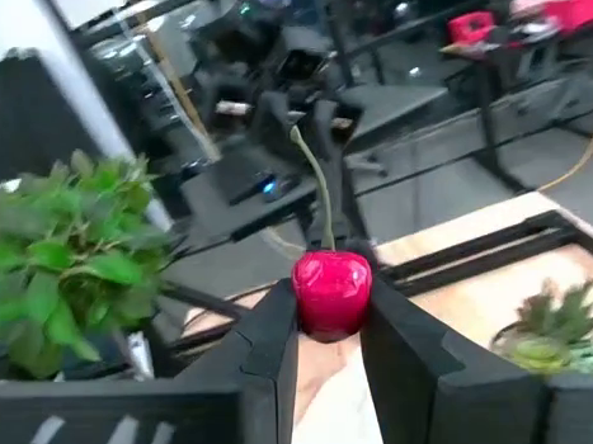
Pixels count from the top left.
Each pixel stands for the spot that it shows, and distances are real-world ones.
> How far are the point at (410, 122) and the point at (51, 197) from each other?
Roughly 3.6 ft.
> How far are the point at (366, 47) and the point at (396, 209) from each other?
Roughly 5.0 ft.
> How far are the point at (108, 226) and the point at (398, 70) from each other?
Roughly 11.6 ft.
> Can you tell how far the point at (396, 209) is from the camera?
Close to 9.1 ft.
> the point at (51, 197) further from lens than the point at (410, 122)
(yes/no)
No.
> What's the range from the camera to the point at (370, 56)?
Depth: 11.4 ft.
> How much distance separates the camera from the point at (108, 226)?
I'd estimate 1.2 ft.
